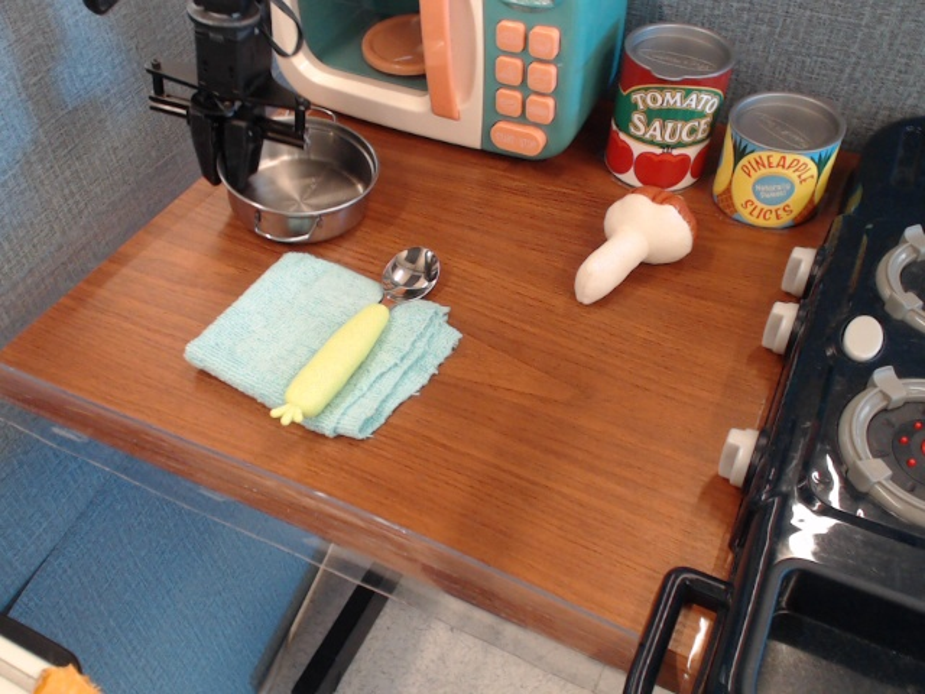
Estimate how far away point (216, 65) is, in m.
0.506
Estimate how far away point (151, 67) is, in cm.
52.9
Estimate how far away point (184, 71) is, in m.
0.530
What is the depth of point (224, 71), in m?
0.507
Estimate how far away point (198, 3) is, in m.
0.482
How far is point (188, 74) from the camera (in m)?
0.528
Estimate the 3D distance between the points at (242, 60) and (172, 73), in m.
0.054
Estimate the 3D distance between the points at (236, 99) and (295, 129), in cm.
3.8
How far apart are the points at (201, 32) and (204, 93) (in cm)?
3.7
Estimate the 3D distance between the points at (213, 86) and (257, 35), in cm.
4.0
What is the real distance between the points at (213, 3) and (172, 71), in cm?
6.4
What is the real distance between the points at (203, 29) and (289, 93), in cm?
6.3
